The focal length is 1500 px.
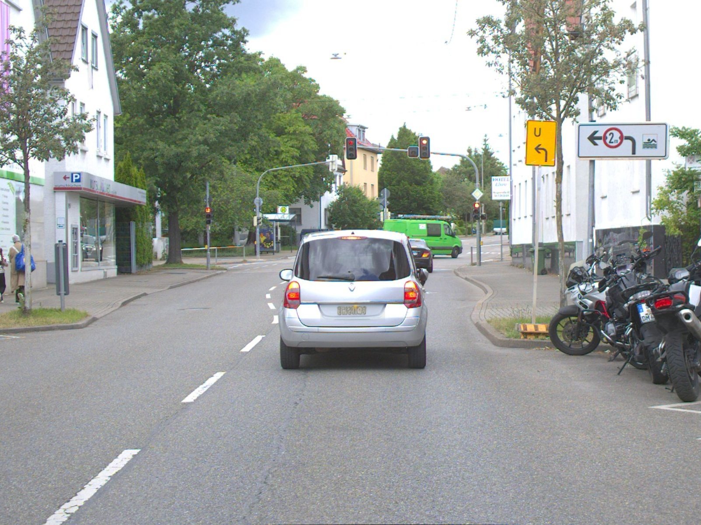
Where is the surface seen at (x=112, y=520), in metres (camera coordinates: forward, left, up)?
(8.04, 1.27, -1.37)

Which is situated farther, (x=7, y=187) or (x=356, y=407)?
(x=7, y=187)

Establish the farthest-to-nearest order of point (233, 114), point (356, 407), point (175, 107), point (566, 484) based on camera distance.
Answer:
point (233, 114), point (175, 107), point (356, 407), point (566, 484)

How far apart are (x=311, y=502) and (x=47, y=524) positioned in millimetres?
1588

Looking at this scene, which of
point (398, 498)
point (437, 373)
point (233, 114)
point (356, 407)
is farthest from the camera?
point (233, 114)

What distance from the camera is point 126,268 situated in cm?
5620

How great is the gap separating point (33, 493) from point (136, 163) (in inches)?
2132

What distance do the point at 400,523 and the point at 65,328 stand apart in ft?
60.4

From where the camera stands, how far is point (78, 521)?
802 cm

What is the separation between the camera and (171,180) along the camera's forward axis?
240 ft

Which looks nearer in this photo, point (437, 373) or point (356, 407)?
point (356, 407)

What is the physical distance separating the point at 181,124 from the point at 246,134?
3.17 meters

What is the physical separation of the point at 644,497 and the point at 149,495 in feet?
9.57

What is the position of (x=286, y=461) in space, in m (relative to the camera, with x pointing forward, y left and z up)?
(10.09, 0.43, -1.33)

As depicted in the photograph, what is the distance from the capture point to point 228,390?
14760 millimetres

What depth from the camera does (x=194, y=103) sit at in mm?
76091

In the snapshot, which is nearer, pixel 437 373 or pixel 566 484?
pixel 566 484

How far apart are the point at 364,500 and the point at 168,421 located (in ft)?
13.0

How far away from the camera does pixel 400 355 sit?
662 inches

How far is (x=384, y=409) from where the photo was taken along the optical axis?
43.1ft

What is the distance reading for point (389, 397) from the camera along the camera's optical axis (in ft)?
46.6

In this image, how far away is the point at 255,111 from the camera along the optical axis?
73922 mm

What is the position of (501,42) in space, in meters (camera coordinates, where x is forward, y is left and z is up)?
(23.16, -2.34, 3.39)
